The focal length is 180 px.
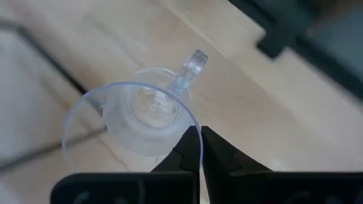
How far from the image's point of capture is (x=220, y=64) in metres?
0.197

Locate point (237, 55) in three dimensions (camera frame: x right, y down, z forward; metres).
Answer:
(0.058, -0.050, 0.192)

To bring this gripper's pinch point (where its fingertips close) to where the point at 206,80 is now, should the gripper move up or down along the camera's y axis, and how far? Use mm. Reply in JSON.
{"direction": "up", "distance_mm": 45}

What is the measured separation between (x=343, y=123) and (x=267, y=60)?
0.095 meters

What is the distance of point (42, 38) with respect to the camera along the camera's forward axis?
250 millimetres

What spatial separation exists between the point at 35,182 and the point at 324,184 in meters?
0.371

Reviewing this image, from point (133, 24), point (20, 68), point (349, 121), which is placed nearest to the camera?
point (349, 121)

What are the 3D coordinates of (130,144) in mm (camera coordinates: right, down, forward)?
(-45, 35, 156)

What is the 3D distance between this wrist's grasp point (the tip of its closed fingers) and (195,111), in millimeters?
100

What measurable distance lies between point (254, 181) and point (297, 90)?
0.569 feet

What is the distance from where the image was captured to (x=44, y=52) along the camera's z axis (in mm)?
252

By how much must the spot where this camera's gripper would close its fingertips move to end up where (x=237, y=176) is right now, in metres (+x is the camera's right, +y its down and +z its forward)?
(0.006, 0.002, -0.056)

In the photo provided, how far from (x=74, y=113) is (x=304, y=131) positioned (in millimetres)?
281

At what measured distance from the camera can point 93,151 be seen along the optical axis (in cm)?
24.9

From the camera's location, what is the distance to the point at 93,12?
0.227 metres

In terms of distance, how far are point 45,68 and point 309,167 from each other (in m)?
0.349

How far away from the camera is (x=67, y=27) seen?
0.239 metres

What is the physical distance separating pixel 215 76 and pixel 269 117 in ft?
0.232

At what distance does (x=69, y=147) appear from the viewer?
0.258m

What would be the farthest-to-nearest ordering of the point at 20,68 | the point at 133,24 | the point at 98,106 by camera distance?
the point at 20,68, the point at 98,106, the point at 133,24

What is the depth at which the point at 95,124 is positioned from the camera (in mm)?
243

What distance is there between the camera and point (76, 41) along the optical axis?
9.35 inches

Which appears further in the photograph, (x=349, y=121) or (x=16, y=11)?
(x=16, y=11)

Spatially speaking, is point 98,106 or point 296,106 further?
point 98,106

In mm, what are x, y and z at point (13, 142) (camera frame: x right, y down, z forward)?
(-265, 61, 284)

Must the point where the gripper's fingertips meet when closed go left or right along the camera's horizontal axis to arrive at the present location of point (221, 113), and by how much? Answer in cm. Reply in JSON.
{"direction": "right", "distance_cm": 3.2}

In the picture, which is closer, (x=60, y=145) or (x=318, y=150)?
(x=318, y=150)
